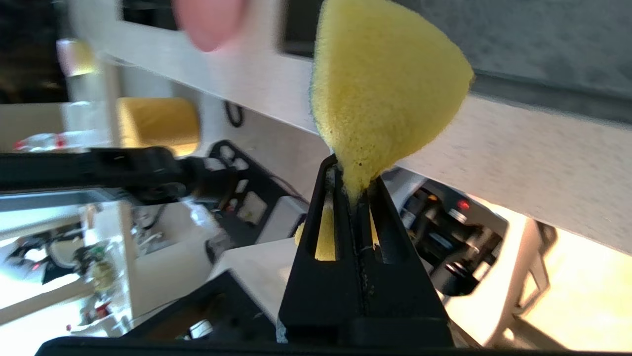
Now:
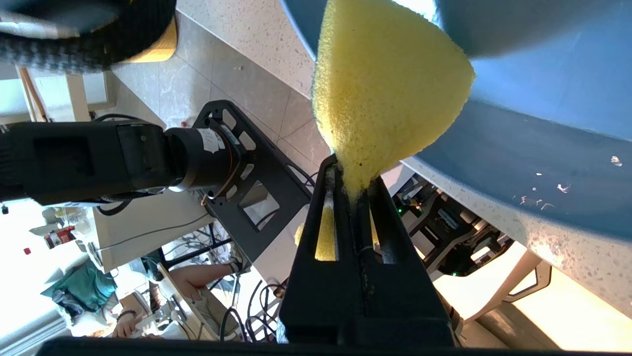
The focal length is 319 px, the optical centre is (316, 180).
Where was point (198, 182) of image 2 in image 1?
[204, 193]
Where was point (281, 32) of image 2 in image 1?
[251, 80]
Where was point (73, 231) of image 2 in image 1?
[109, 305]
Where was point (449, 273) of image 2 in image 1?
[453, 295]
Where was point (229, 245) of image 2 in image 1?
hidden
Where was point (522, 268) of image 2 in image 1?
[520, 272]
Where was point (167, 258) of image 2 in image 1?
[194, 337]
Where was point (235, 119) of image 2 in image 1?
[234, 151]
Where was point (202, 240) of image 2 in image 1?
hidden
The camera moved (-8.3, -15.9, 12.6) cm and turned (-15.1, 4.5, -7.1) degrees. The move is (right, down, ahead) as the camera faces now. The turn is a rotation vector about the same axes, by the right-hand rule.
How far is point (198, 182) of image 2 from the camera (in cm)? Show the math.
In image 1: (204, 193)
Lens distortion: small
With the camera's turn undone = (204, 193) rotated by (15.1, -4.5, 7.1) degrees = (176, 90)
Disparity in y = 90 - 182 = -92 px
Pixels from centre = 90 - 180 = -90 px
Depth = (focal length * move down - pixels from centre * move ahead) / disparity = (319 * (-15.9) - (-90) * 12.6) / (-92) = (-5072.1 - (-1134)) / (-92) = -3938.1 / (-92) = 42.8 cm
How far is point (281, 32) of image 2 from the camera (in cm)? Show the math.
In image 1: (251, 80)
Lens distortion: small
With the camera's turn undone = (251, 80) rotated by (15.1, -4.5, 7.1) degrees = (234, -37)
Disparity in y = -37 - 32 = -69 px
Pixels from centre = -37 - 180 = -217 px
Depth = (focal length * move down - pixels from centre * move ahead) / disparity = (319 * (-15.9) - (-217) * 12.6) / (-69) = (-5072.1 - (-2734.2)) / (-69) = -2337.9 / (-69) = 33.9 cm
